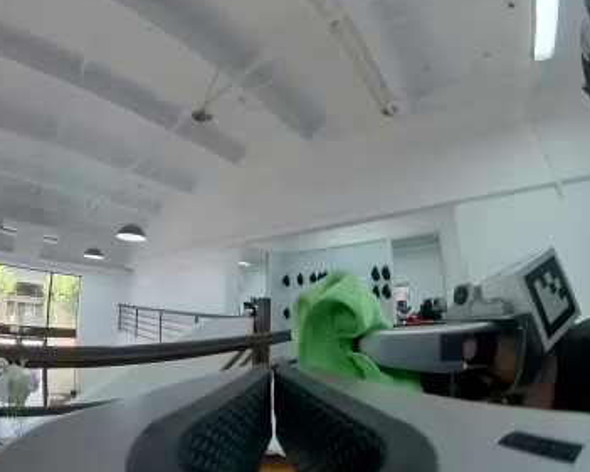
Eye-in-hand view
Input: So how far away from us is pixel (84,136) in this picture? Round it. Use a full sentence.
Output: From the lens, pixel (84,136) is about 3.1 metres away.
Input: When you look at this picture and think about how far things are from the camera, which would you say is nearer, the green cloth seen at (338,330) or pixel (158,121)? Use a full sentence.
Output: When the green cloth seen at (338,330) and pixel (158,121) are compared by distance to the camera, the closer is the green cloth seen at (338,330).
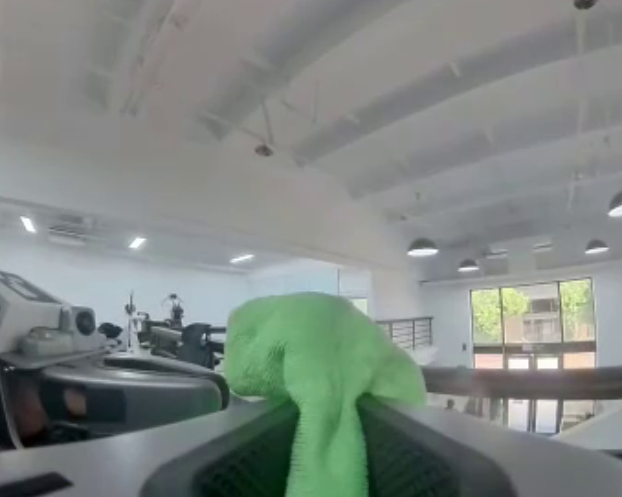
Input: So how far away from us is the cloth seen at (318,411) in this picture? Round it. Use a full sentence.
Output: From the lens, the cloth seen at (318,411) is about 0.1 metres away.
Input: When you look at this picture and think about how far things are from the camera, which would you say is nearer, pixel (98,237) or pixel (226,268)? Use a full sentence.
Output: When pixel (98,237) and pixel (226,268) are compared by distance to the camera, the closer is pixel (98,237).
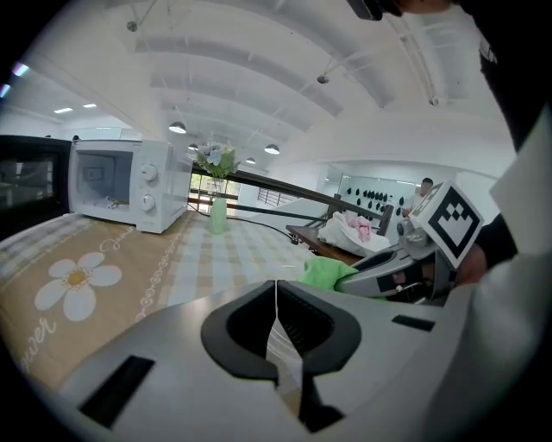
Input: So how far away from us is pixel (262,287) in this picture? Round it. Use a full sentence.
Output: From the lens, pixel (262,287) is about 0.1 metres away.
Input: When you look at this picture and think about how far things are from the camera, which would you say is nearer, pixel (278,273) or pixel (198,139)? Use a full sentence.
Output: When pixel (278,273) and pixel (198,139) are compared by distance to the camera, the closer is pixel (278,273).
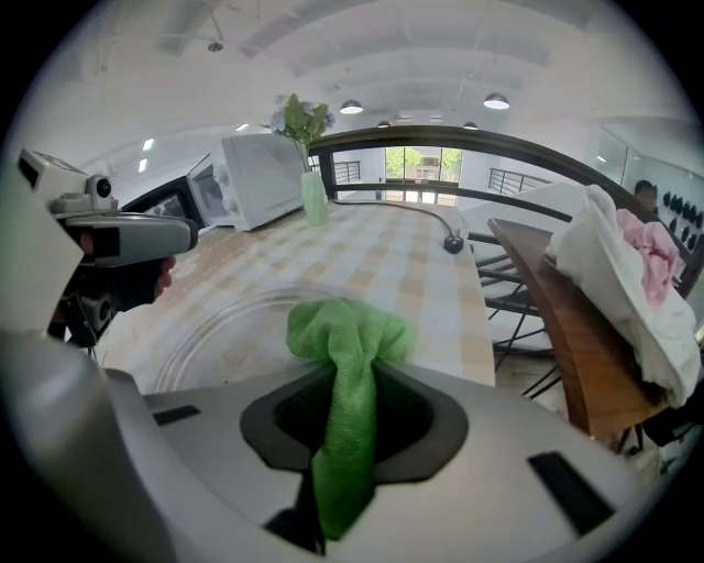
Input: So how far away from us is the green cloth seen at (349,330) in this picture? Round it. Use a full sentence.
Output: From the lens, the green cloth seen at (349,330) is about 0.1 metres away.
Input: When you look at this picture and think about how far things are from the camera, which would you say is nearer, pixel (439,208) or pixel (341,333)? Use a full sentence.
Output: When pixel (439,208) and pixel (341,333) are compared by distance to the camera, the closer is pixel (341,333).
